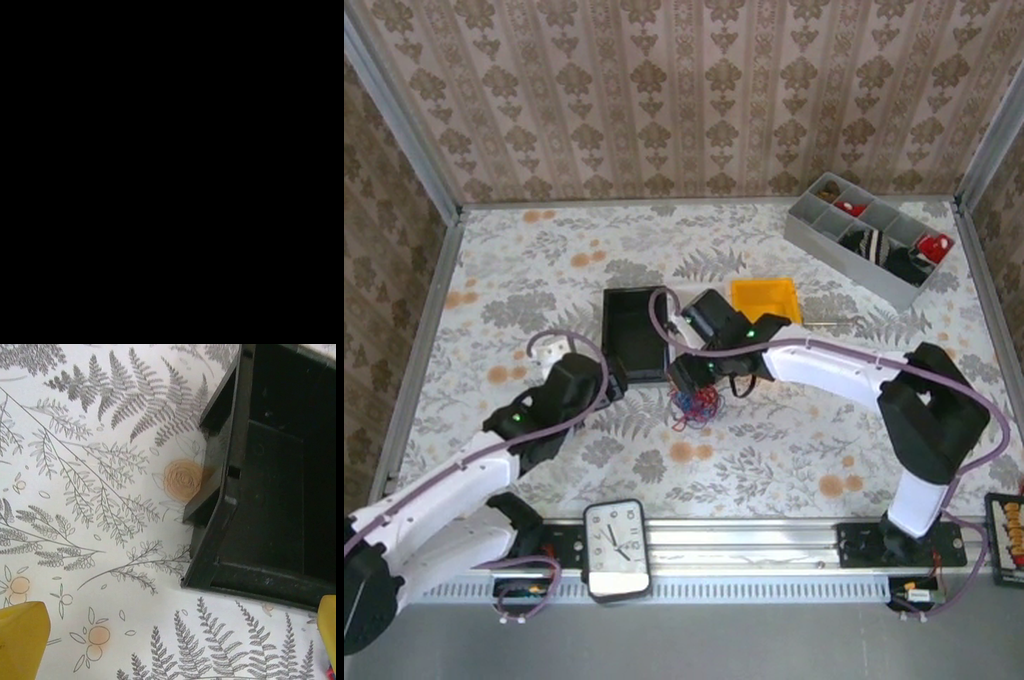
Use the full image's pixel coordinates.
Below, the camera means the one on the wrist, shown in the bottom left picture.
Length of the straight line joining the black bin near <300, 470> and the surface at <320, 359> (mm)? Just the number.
95

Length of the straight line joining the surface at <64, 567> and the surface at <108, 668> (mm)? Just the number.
68

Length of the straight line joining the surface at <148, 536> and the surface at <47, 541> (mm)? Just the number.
68

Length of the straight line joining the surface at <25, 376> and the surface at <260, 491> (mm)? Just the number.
214

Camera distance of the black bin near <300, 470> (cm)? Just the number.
25.5

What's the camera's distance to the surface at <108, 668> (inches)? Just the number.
6.6

